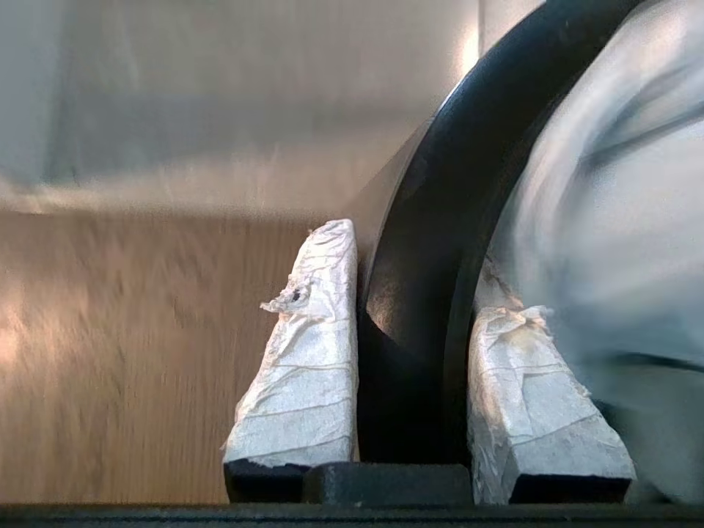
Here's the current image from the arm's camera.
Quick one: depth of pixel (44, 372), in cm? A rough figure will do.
55 cm
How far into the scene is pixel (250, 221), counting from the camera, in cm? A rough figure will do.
57 cm
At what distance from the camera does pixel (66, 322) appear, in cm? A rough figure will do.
56 cm
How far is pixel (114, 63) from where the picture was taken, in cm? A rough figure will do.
60 cm
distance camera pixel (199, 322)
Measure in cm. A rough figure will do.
55 cm
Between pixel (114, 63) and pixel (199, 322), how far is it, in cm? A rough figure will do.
35 cm
